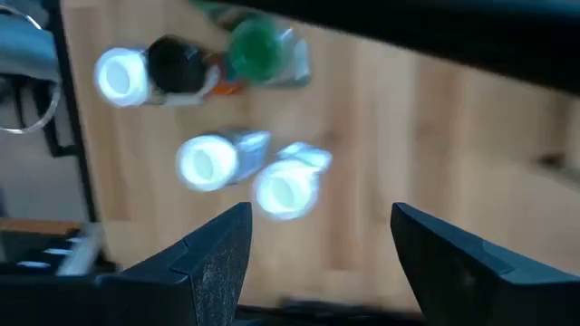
### What distance separates point (345,279) from the camera? (in millimetres) Format: JSON
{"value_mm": 358}

### I'm trying to tell which is farther from the camera, point (470,180) or point (218,178). Format: JSON
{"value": "point (470,180)"}

### How far does the camera sit from point (258,57)? (in millimetres) Format: JSON
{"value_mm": 210}

### I'd like to know the distance between point (218,178) and point (258,57). (in millimetres) Format: JSON
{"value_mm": 102}

### From this vantage point, how far off is point (5,124)? (in millimetres) Format: JSON
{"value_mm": 882}

